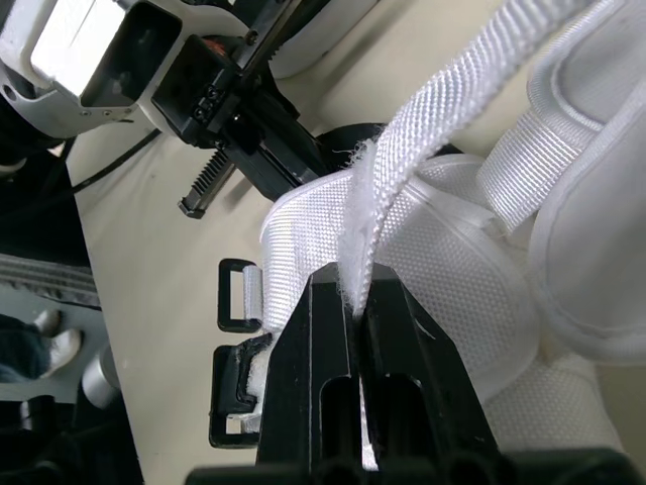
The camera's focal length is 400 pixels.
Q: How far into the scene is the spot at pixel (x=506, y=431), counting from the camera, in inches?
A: The spot at pixel (x=506, y=431) sits about 3.6 in away.
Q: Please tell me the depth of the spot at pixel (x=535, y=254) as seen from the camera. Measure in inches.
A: Around 4.2 in.
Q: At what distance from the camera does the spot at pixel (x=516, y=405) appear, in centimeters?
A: The depth is 9.3 cm.
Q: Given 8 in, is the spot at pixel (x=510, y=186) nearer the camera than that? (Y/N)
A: Y
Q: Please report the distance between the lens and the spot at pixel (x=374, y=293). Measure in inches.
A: Around 3.0 in.
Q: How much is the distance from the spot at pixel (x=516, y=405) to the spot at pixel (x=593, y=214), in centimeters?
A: Close to 5.6 cm.
